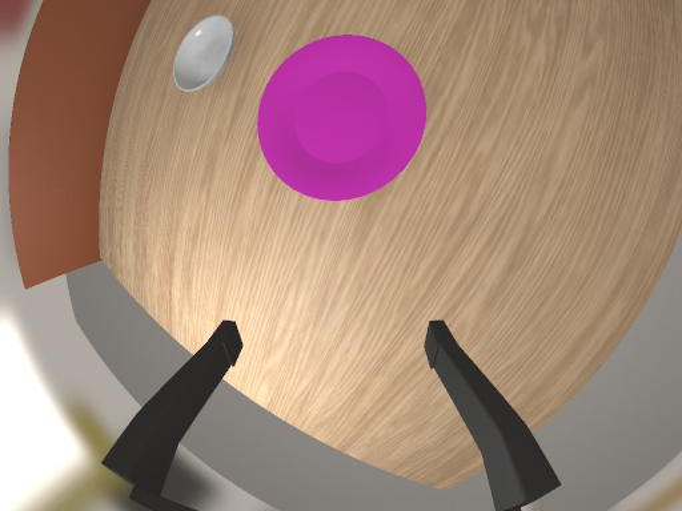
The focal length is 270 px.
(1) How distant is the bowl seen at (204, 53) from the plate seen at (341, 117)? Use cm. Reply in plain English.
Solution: Somewhere around 28.1 centimetres.
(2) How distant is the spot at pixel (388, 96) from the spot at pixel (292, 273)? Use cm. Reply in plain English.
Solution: Somewhere around 25.6 centimetres.
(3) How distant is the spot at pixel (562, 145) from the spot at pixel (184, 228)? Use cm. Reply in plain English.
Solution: Somewhere around 56.6 centimetres.
